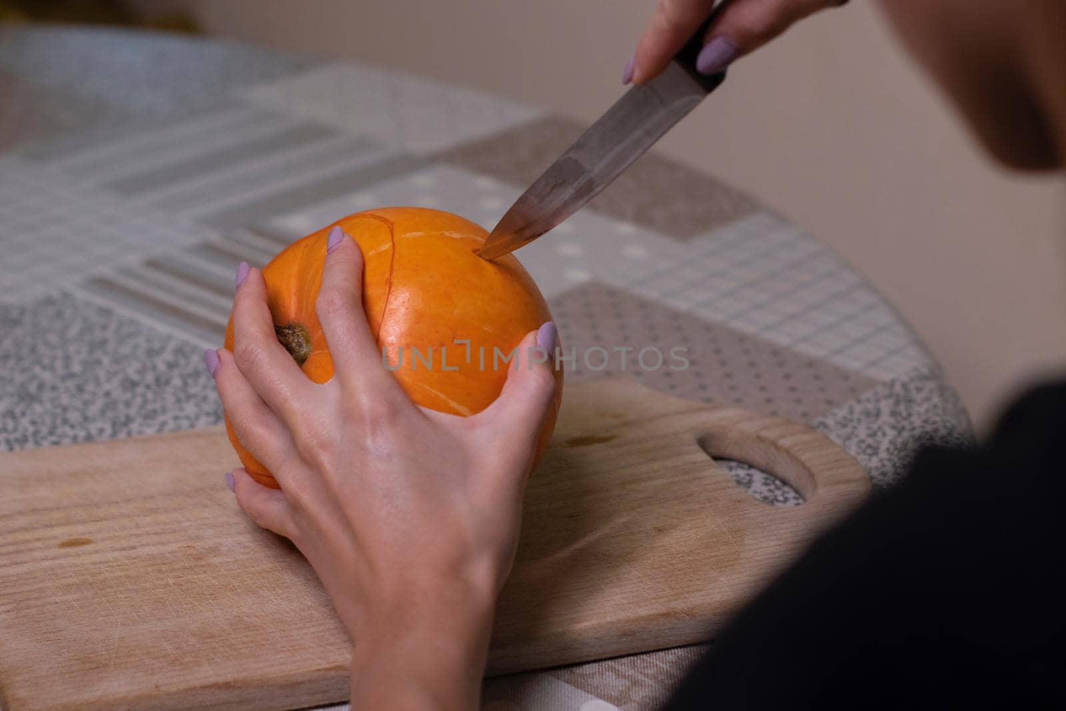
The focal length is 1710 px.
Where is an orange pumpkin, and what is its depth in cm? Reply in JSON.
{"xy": [414, 310], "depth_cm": 78.8}
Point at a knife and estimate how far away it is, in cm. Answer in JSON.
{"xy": [605, 150], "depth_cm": 78.8}
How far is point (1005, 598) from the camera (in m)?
0.51
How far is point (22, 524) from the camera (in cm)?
85.4
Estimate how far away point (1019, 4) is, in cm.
47.0
